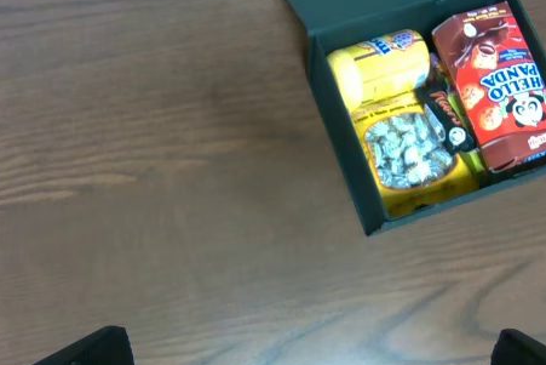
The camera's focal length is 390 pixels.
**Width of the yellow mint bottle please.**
Looks like 0.054 m.

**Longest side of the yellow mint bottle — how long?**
Around 0.090 m long.

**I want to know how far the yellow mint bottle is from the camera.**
I'd estimate 0.353 m.

